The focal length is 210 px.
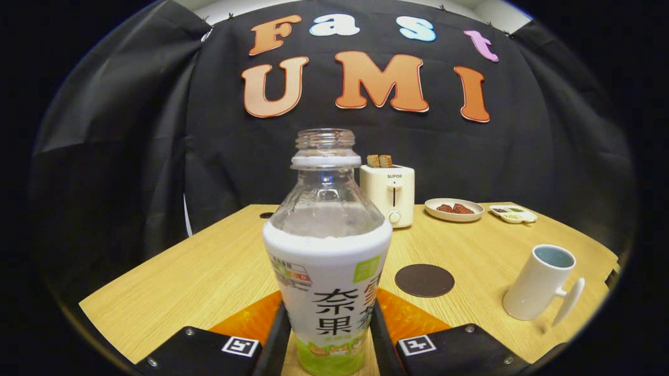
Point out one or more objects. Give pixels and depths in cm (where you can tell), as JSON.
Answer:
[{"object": "dark round coaster", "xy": [425, 280], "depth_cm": 24.9}, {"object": "cream toaster", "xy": [389, 193], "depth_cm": 45.2}, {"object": "uncapped clear bottle", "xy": [325, 265]}, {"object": "small dish", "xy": [512, 213]}, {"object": "white cup", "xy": [538, 291]}, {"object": "wooden table", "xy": [197, 278], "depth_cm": 26.2}]

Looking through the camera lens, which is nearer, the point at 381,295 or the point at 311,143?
the point at 311,143

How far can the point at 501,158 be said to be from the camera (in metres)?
0.685

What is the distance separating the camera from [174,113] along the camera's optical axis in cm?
67.7

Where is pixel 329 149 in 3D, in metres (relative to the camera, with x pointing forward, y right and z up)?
(0.091, -0.002, 0.019)

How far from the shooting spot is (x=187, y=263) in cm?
30.9

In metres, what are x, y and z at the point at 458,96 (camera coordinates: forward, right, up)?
(0.659, 0.496, 0.431)

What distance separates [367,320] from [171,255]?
453 mm

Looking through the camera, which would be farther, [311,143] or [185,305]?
[185,305]

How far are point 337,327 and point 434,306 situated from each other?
0.184m

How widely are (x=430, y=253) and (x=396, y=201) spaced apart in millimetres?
163

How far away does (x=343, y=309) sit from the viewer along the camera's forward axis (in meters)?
0.085

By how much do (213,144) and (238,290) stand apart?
770mm

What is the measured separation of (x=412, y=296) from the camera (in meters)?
0.226

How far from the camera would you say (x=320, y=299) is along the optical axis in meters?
0.082

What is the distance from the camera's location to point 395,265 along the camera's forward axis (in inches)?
12.16

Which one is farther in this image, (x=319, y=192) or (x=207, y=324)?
(x=207, y=324)

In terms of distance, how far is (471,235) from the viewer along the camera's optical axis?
0.377 m
